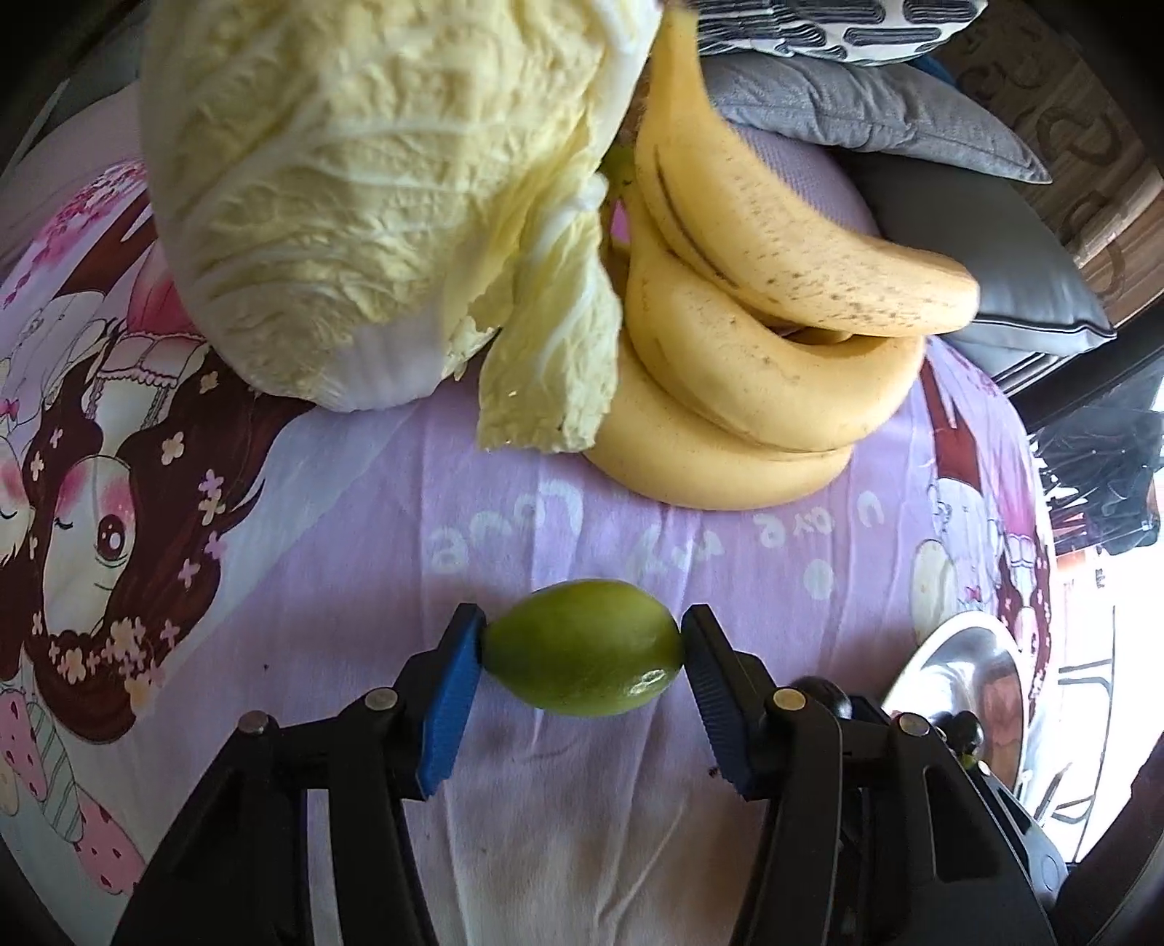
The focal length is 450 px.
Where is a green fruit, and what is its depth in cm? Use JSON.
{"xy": [580, 648], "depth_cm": 10.2}
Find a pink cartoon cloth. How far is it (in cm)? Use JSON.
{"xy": [212, 550], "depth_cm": 11.6}
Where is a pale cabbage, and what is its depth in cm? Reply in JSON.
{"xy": [377, 185], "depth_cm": 4.5}
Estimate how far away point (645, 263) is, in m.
0.109
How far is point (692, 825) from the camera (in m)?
0.131
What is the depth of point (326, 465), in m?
0.135
